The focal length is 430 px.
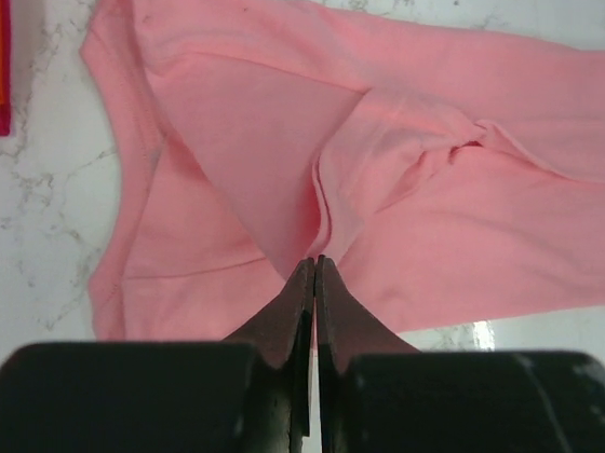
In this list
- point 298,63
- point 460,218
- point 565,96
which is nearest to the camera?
point 298,63

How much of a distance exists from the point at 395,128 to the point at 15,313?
0.24 m

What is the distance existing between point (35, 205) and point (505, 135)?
0.29m

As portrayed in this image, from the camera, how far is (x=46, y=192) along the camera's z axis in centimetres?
23.4

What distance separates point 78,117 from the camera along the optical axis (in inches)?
9.49

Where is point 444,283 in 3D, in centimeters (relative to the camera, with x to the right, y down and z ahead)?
(9.5, 3.8, 27.9)

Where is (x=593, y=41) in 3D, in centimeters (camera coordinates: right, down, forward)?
(23.9, -15.2, 33.0)

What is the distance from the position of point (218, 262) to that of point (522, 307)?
0.21 meters

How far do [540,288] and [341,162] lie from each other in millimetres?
171

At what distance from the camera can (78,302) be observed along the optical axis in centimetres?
23.2

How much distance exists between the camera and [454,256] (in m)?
0.28

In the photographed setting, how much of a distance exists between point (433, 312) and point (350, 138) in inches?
4.90

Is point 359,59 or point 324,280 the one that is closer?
point 324,280

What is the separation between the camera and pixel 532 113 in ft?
1.00

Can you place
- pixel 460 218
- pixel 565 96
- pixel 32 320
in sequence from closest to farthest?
pixel 32 320, pixel 460 218, pixel 565 96

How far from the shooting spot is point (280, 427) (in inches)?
2.18

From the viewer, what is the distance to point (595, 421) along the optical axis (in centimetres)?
3.0

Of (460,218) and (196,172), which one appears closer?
(196,172)

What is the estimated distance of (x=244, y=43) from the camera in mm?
248

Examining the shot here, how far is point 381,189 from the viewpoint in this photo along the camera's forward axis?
25.9 cm

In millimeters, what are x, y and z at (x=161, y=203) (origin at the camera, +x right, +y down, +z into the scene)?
(-78, -13, 237)

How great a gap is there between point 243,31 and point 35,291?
18.5 cm

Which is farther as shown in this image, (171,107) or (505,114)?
(505,114)
